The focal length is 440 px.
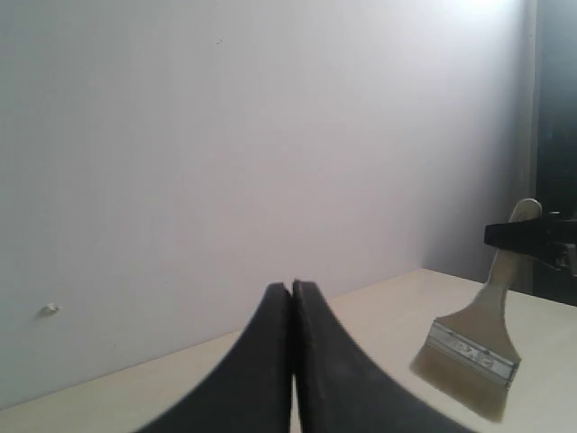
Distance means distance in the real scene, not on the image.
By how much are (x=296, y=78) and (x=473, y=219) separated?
0.727 metres

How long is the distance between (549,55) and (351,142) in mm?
706

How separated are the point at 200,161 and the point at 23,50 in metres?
0.272

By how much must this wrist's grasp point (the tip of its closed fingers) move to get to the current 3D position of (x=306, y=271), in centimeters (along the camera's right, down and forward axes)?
(3.7, 11.8, 76.9)

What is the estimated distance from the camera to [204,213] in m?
0.725

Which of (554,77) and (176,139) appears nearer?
(176,139)

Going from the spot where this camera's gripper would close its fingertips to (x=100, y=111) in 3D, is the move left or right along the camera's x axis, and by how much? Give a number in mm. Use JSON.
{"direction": "left", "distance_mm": 254}

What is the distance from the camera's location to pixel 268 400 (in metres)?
0.066

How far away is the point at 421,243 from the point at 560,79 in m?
0.593

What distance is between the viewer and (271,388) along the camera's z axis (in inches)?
2.76

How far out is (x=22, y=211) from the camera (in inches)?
22.70

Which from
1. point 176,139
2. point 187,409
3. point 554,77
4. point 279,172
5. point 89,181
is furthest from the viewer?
point 554,77

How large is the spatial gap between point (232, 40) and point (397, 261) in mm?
644

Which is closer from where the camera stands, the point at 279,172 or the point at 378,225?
the point at 279,172

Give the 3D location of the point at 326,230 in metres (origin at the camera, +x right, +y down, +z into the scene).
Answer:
(0.083, 0.070, 0.911)

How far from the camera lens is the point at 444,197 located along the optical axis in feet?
3.785

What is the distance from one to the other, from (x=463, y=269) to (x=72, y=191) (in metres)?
1.037

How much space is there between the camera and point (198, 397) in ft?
0.224

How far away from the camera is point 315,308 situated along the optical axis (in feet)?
0.325

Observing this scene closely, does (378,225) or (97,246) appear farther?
(378,225)

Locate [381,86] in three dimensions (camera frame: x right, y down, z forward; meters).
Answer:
(0.204, -0.237, 0.955)

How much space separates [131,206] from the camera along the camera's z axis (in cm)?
65.1

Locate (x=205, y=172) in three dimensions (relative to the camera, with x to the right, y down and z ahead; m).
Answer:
(-0.132, -0.038, 0.716)

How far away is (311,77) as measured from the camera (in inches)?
32.84

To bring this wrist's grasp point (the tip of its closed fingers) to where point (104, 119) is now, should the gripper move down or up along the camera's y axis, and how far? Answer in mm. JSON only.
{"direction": "up", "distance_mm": 137}

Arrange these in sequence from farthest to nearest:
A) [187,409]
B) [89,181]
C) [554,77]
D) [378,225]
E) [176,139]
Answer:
[554,77] > [378,225] > [176,139] > [89,181] > [187,409]

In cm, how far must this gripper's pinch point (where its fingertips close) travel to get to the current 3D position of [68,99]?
56.4
